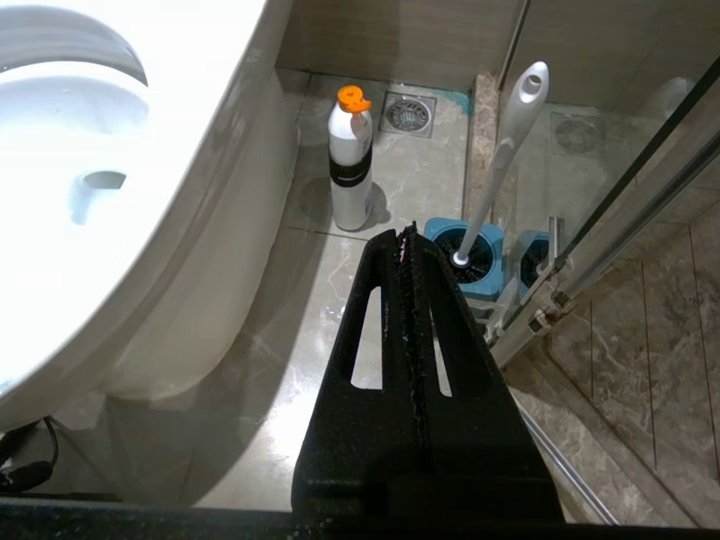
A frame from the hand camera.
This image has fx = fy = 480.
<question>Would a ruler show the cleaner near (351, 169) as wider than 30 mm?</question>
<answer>Yep</answer>
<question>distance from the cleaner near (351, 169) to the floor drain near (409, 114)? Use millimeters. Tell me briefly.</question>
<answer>Best guess: 320 mm.</answer>
